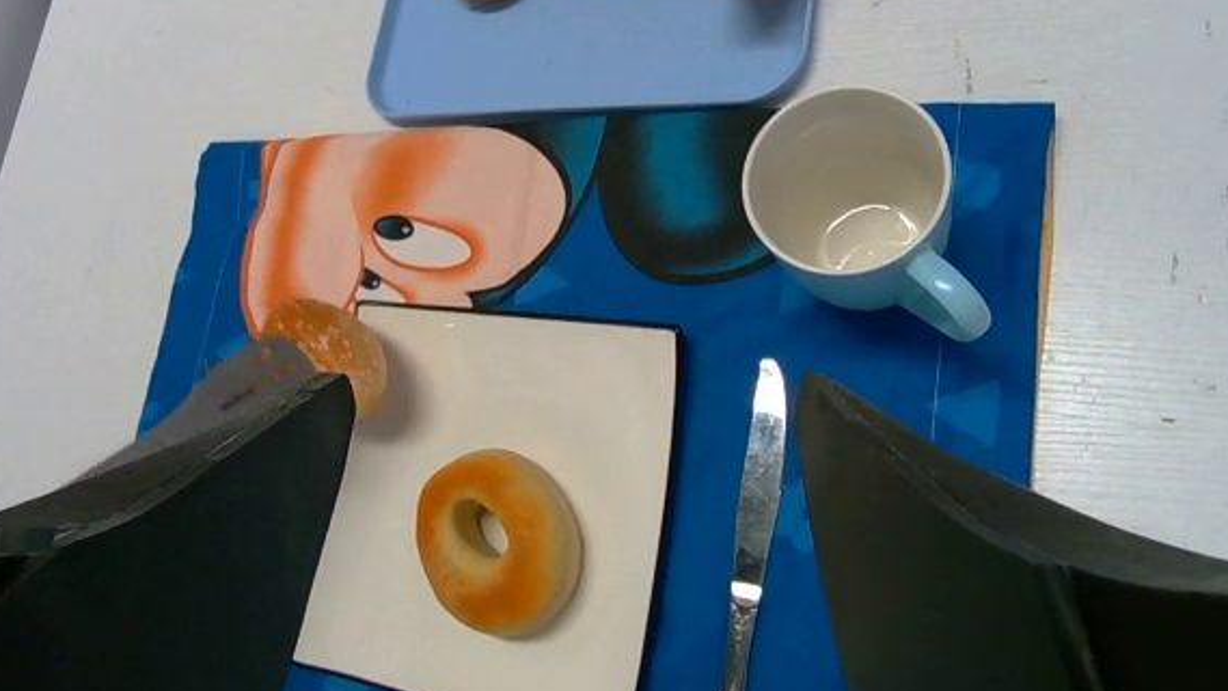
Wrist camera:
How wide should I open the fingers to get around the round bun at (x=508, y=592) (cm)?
approximately 8.2 cm

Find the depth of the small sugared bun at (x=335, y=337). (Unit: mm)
approximately 477 mm

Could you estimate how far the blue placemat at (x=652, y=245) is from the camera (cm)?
approximately 47.7 cm

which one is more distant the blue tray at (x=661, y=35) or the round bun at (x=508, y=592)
the blue tray

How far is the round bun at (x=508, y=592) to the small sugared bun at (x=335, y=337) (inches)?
approximately 6.8 in

